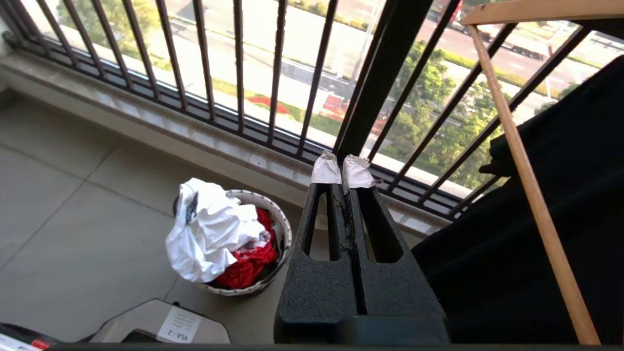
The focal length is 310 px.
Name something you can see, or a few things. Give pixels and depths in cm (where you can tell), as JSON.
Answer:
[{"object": "wooden hanger", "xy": [526, 185]}, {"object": "black garment", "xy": [489, 260]}, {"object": "laundry basket", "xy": [281, 229], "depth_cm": 106.6}, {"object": "grey tiled floor", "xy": [73, 209]}, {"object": "red garment", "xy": [246, 265]}, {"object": "white garment", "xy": [209, 234], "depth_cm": 95.7}]

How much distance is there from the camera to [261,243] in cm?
100.0

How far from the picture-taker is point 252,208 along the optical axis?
104.8 cm

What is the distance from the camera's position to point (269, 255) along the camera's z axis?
99.2 centimetres

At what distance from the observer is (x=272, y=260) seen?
99.2cm

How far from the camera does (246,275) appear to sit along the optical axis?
93.2cm

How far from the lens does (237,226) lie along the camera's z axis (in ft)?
3.18

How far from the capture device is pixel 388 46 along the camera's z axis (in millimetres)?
746

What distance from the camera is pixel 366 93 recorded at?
86.2 centimetres
